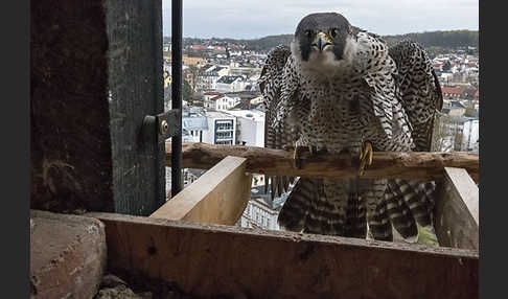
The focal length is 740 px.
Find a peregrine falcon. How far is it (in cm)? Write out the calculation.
Position in the image: (351, 121)
Edges: (330, 13), (376, 238)
Apparent span = √((376 - 330)² + (238 - 13)²) = 230 px
True span ≈ 42.0 cm
Distance from the camera = focal length · true span / apparent span = 740 · 42.0 / 230 = 135.1 cm
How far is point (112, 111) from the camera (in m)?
0.815
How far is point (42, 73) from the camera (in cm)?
81.1
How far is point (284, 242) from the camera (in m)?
0.782
